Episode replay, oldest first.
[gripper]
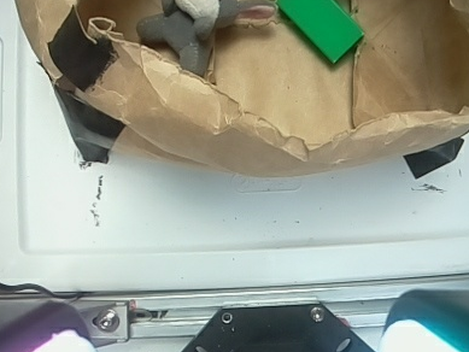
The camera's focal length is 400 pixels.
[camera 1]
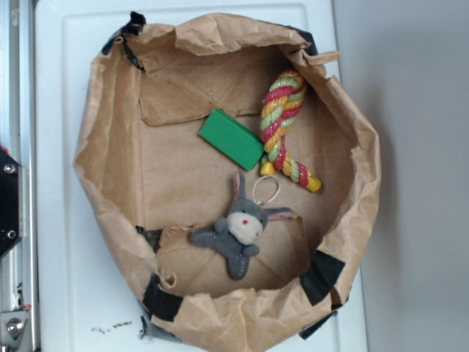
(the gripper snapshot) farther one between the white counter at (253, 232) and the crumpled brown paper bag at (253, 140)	the white counter
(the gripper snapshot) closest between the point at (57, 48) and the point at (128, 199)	the point at (57, 48)
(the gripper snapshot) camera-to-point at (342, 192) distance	11 inches
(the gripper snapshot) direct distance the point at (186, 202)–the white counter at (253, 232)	2 inches
